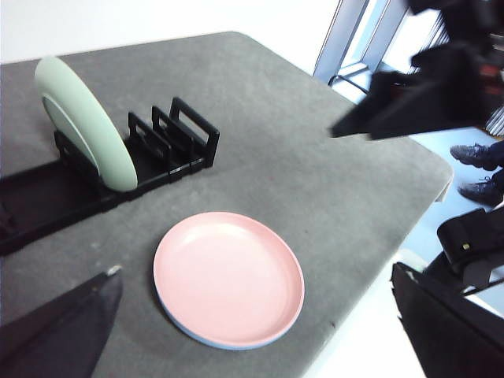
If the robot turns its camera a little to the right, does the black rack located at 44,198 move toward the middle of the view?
No.
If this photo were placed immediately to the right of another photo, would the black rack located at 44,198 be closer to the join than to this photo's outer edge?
Yes.
